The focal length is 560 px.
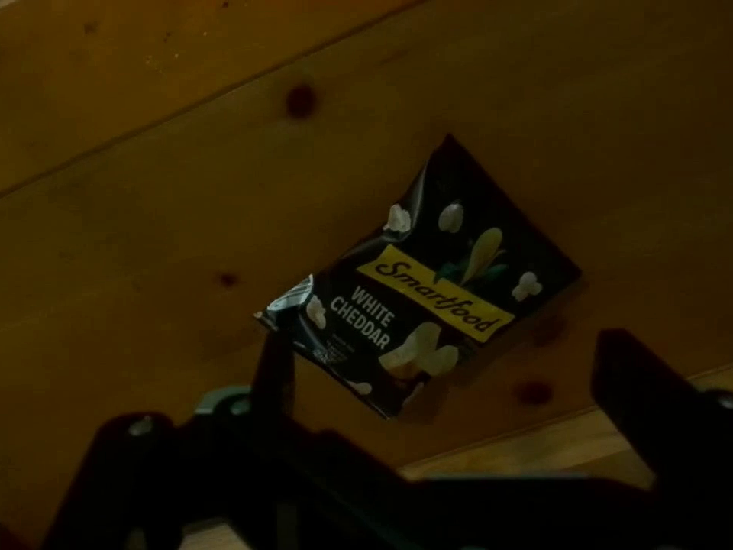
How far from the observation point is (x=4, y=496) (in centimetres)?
44.0

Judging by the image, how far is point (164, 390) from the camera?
0.397 m

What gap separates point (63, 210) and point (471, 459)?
0.329 metres

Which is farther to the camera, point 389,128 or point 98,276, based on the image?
point 98,276

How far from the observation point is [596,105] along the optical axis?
318 millimetres

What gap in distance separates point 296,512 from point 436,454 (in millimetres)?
360

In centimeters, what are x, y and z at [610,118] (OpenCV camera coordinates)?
(13.6, -8.8, 32.1)

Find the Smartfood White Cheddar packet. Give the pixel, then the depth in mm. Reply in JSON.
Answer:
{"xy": [418, 286], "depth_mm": 327}

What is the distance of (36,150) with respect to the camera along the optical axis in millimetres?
313

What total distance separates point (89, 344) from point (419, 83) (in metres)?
0.275

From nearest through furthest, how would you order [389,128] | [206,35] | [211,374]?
[206,35] < [389,128] < [211,374]

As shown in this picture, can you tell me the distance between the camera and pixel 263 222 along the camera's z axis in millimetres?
341

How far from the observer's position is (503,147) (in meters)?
0.327

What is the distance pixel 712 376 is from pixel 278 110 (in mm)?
346

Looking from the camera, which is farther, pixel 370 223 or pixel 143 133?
pixel 370 223

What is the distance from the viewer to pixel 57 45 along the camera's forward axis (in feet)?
0.946

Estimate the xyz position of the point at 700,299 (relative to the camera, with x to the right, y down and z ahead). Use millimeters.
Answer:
(219, 16, 379)

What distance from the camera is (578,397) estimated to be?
416mm
